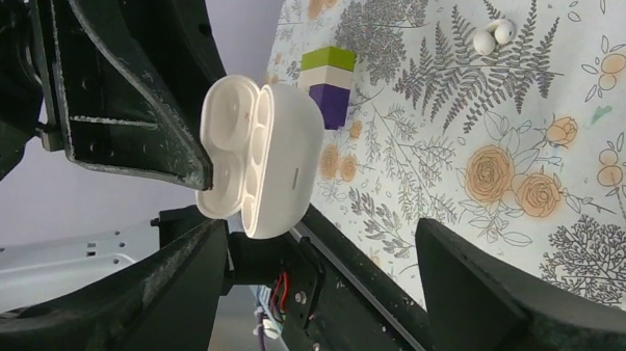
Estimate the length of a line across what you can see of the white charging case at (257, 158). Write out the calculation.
True size ≈ 4.6 cm
Edges: (205, 148), (316, 170)
Apparent size = sqrt((316 - 205)^2 + (170 - 148)^2) = 113 px
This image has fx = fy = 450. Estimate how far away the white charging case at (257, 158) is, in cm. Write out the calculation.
Depth = focal length * true size / apparent size = 450 * 4.6 / 113 = 18.3 cm
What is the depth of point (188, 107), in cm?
22.3
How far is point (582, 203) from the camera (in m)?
0.245
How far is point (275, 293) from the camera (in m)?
0.550
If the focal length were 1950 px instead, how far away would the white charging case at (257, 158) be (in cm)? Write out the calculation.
Depth = focal length * true size / apparent size = 1950 * 4.6 / 113 = 79.4 cm
